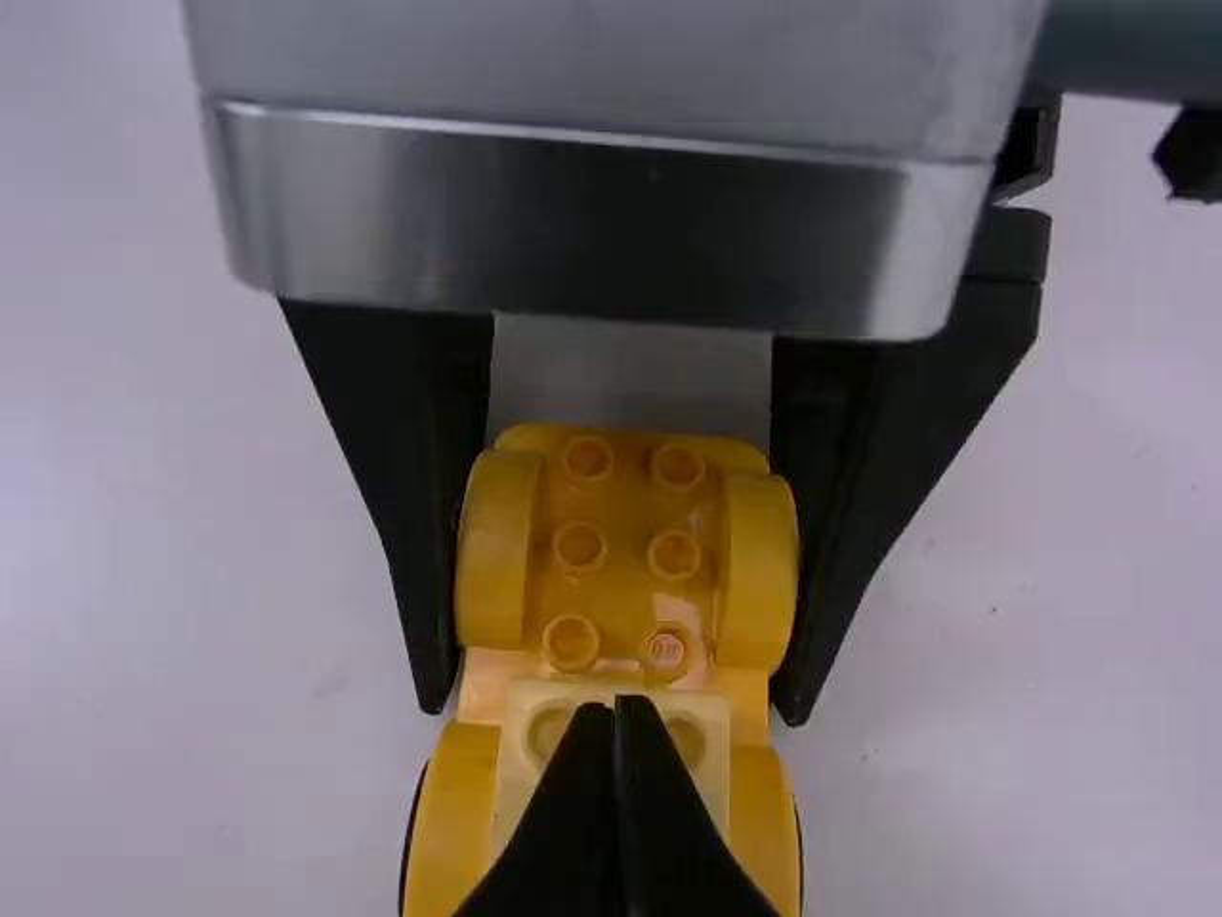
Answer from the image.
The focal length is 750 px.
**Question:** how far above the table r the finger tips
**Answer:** about 0.045 metres

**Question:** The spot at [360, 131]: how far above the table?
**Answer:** about 0.105 metres

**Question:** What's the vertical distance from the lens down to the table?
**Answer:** about 0.146 metres

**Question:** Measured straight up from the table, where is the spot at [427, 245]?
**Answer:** about 0.100 metres

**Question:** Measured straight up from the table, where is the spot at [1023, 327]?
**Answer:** about 0.068 metres

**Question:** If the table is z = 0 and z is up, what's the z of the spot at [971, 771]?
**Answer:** about 0.000 metres

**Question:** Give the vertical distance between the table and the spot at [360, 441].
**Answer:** about 0.051 metres

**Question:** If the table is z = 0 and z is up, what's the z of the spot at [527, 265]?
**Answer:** about 0.099 metres

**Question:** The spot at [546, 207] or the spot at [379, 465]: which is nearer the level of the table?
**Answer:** the spot at [379, 465]

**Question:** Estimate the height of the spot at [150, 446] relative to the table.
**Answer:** about 0.000 metres

